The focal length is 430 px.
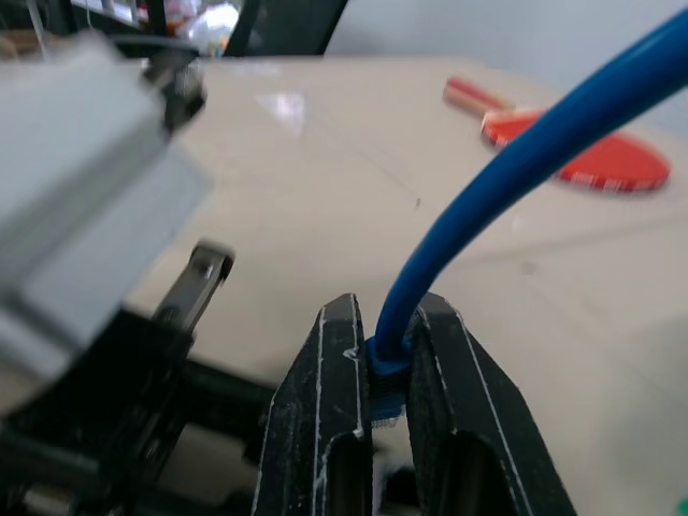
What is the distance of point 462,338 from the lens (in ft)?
0.24

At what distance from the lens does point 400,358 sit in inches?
3.10

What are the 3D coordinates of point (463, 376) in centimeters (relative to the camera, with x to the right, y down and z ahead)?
(1.9, 1.9, 6.5)

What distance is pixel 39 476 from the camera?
0.279ft

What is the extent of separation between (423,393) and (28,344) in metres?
0.06

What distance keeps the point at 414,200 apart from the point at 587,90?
0.777 ft

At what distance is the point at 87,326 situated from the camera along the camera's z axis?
0.221 ft

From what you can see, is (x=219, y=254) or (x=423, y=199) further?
(x=423, y=199)

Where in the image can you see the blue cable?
[505, 184]

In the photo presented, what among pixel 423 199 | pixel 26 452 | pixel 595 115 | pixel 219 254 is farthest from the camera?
pixel 423 199

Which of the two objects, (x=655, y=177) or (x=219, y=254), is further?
(x=655, y=177)

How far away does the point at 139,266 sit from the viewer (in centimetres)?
7.7

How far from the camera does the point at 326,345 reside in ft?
0.24

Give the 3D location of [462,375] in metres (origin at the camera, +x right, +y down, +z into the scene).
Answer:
(0.019, 0.018, 0.066)

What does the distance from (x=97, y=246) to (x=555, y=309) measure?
200mm

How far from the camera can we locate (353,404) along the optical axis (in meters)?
0.06

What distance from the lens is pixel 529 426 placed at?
61 millimetres

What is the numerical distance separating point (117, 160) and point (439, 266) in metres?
0.06
